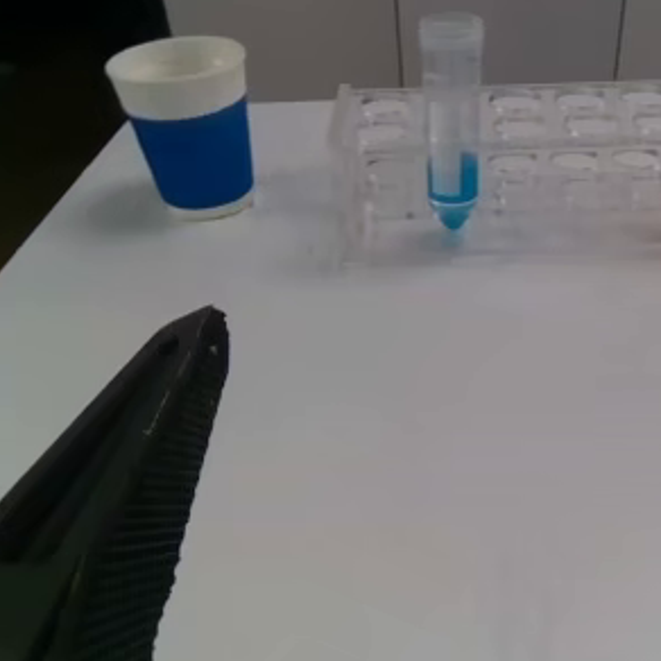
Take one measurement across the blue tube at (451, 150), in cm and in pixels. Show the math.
Real size ≈ 10.8 cm
Endpoints: (451, 14), (451, 229)
Size in pixels = 229 − 14 = 215 px
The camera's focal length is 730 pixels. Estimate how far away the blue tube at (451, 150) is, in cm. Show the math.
Distance = focal length × real size / size in pixels = 730 × 10.8 / 215 = 36.7 cm
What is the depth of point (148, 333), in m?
0.374
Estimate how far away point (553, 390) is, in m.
0.333
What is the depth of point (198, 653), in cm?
24.2
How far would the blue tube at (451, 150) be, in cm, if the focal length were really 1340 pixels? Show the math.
Distance = focal length × real size / size in pixels = 1340 × 10.8 / 215 = 67.3 cm
